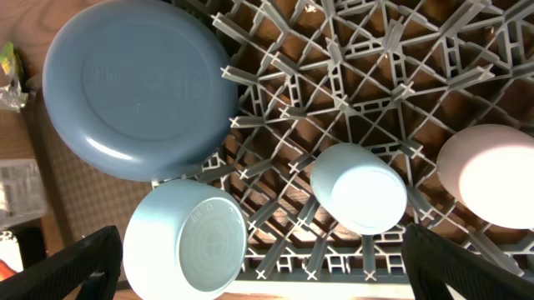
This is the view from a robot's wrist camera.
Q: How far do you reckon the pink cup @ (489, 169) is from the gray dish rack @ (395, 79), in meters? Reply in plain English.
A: About 0.144 m, straight-line.
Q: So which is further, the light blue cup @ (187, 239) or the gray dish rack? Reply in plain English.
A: The gray dish rack sits farther back.
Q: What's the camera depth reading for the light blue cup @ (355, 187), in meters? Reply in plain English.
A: 0.206 m.
